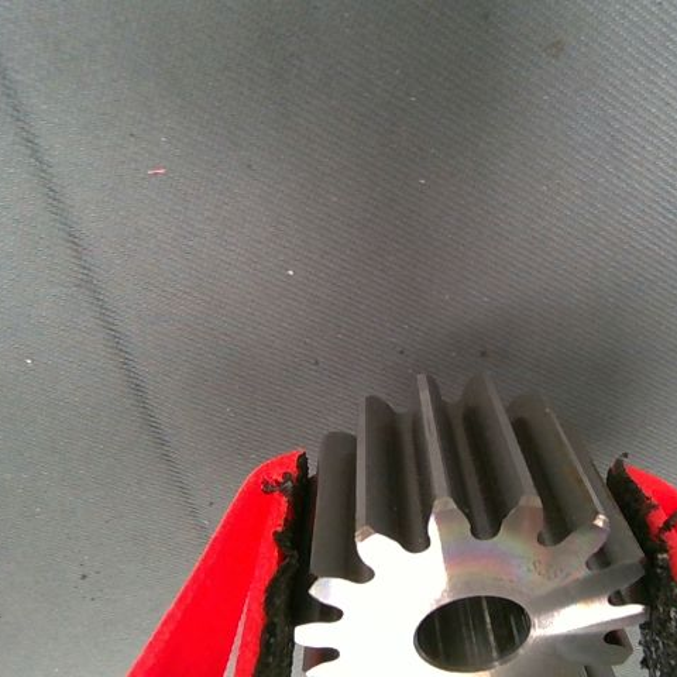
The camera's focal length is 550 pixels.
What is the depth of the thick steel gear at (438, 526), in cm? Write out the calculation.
Real size ≈ 4.2 cm
Edge pixels: (313, 526), (626, 526)
Apparent size = 626 - 313 = 313 px
Distance = focal length × real size / apparent size = 550 × 4.2 / 313 = 7.4 cm
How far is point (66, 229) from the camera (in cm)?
9.8
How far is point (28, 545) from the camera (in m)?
0.134
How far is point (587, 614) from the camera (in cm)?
7.4
